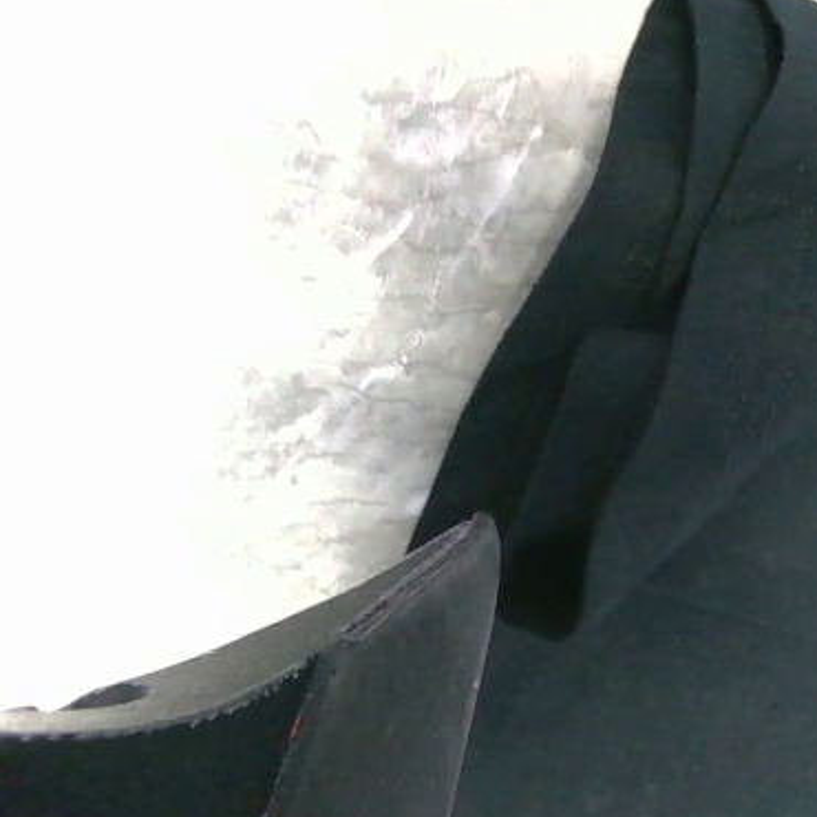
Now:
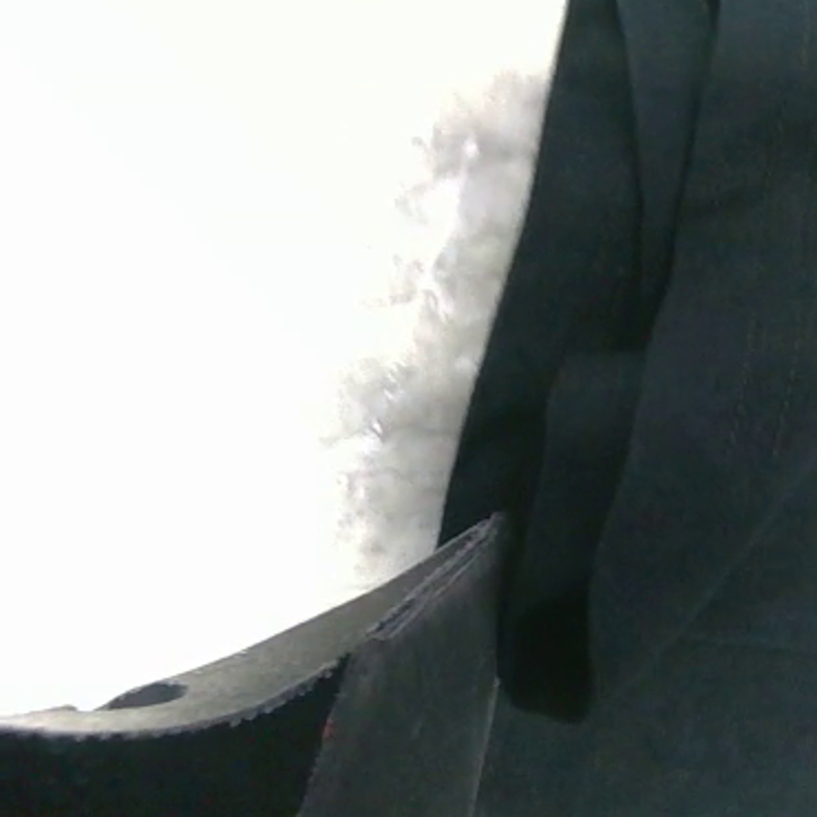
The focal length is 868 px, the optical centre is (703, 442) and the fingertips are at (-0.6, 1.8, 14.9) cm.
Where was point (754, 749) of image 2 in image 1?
[666, 695]
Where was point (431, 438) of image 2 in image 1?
[449, 378]
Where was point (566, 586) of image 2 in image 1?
[569, 523]
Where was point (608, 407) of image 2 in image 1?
[626, 376]
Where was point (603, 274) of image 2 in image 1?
[633, 263]
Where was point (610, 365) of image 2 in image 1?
[630, 340]
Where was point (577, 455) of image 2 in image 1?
[591, 414]
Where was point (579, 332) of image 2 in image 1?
[603, 307]
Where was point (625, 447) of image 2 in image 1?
[649, 411]
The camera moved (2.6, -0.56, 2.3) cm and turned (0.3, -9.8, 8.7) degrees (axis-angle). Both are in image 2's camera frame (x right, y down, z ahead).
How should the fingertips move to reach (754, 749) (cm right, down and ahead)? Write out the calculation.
In image 1: (666, 695)
Lens distortion: small
With the camera's turn undone = (666, 695) rotated by (-0.3, 9.8, -8.7) degrees = (854, 694)
Shift in x = 854 - 754 = 100 px
Pixels from centre = 854 - 703 = 151 px
Depth = (focal length · move right - pixels from centre · move ahead) / shift = (868 · 2.6 - 151 · 2.3) / 100 = (2256.8 - 347.3) / 100 = 1909.5 / 100 = 19.1 cm
Right of the camera = (x - centre x) · depth / focal length = (754 - 703) · 19.1 / 868 = 1.1 cm
Down from the camera = (y - centre y) · depth / focal length = (749 - 442) · 19.1 / 868 = 6.8 cm
From the fingertips = (right, down, depth) - fingertips = (1.1, 6.8, 19.1) - (-0.6, 1.8, 14.9) = (1.7, 5.0, 4.2) cm
Between the fingers? no
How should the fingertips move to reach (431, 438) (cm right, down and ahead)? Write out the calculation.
In image 1: (449, 378)
Lens distortion: small
With the camera's turn undone = (449, 378) rotated by (-0.3, 9.8, -8.7) degrees = (597, 411)
Shift in x = 597 - 431 = 166 px
Pixels from centre = 597 - 703 = -106 px
Depth = (focal length · move right - pixels from centre · move ahead) / shift = (868 · 2.6 - (-106) · 2.3) / 166 = (2256.8 - (-243.8)) / 166 = 2500.6 / 166 = 15.1 cm
Right of the camera = (x - centre x) · depth / focal length = (431 - 703) · 15.1 / 868 = -4.7 cm
Down from the camera = (y - centre y) · depth / focal length = (438 - 442) · 15.1 / 868 = -0.1 cm
From the fingertips = (right, down, depth) - fingertips = (-4.7, -0.1, 15.1) - (-0.6, 1.8, 14.9) = (-4.1, -1.9, 0.2) cm
Between the fingers? maybe
